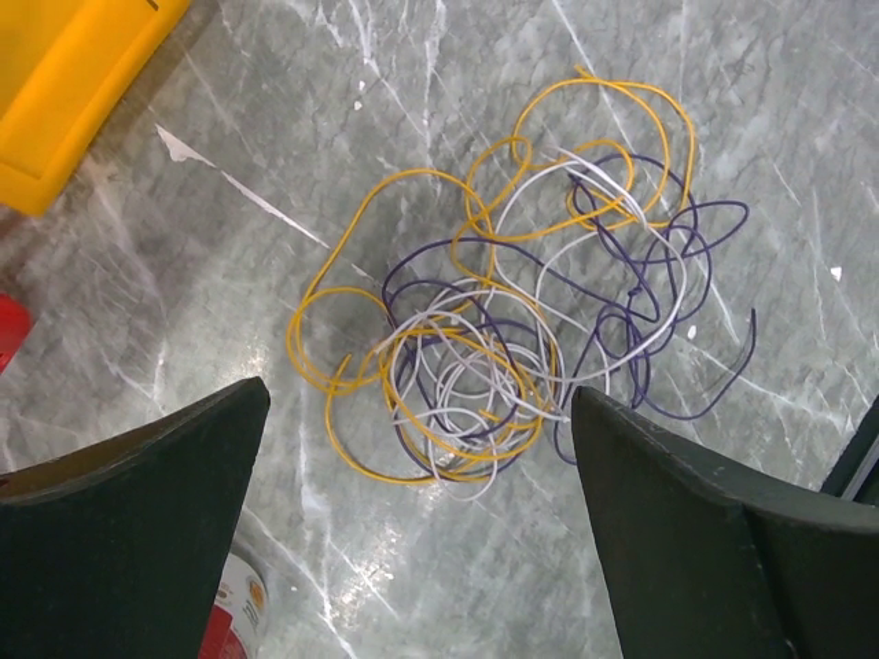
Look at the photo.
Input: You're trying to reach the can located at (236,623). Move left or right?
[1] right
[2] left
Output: 2
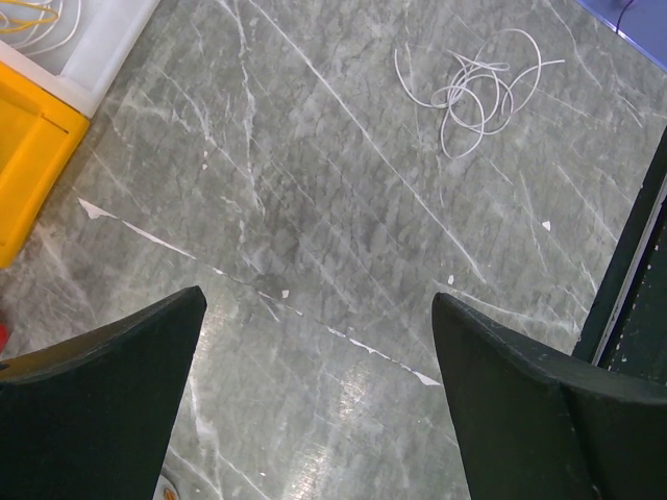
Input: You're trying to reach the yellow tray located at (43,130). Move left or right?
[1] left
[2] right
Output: 1
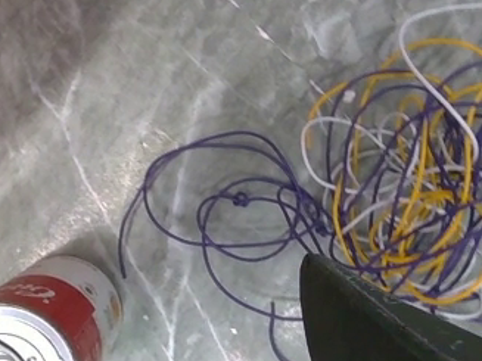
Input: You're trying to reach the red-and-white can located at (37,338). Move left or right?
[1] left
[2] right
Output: 1
